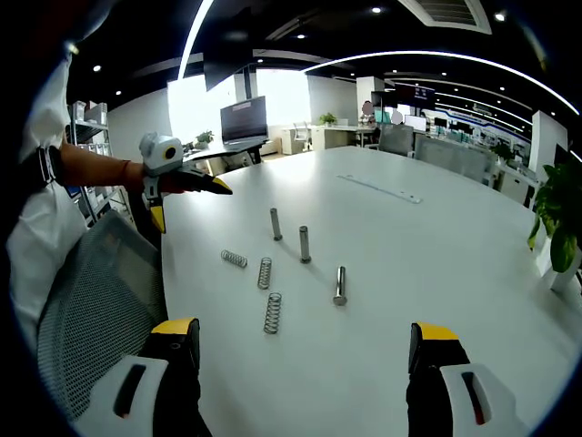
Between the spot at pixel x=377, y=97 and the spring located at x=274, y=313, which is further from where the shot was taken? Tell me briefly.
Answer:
The spot at pixel x=377, y=97, by depth.
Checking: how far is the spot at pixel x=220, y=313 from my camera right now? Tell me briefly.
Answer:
The spot at pixel x=220, y=313 sits about 22.0cm away.
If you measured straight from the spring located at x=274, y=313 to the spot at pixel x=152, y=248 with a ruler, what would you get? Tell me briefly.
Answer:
Around 32.6cm.
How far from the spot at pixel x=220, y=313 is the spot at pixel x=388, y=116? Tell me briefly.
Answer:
That's roughly 413.6cm.
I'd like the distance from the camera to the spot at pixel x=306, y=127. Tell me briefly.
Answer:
About 386.8cm from the camera.
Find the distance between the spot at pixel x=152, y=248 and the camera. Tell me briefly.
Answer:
Around 33.8cm.
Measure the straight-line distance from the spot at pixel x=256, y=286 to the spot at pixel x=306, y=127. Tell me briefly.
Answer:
It comes to 436.3cm.
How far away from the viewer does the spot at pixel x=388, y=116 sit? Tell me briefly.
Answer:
About 302.7cm.
